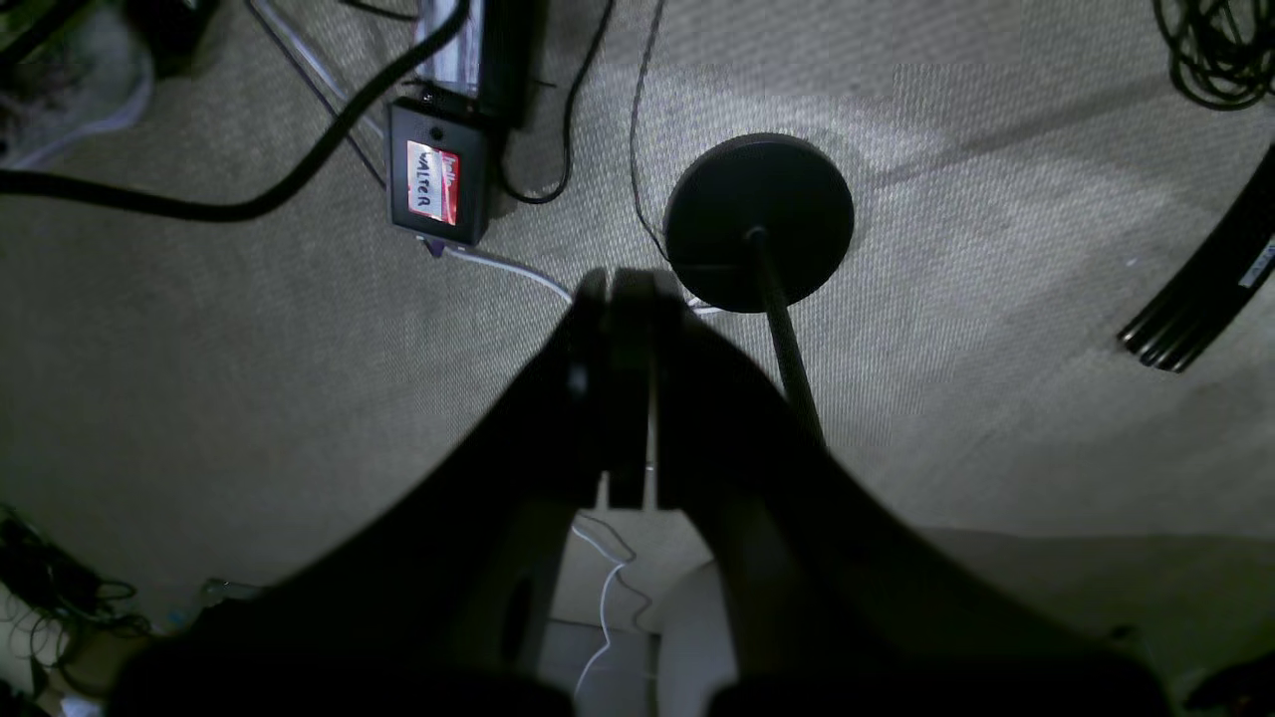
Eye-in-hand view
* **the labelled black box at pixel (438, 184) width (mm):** 100
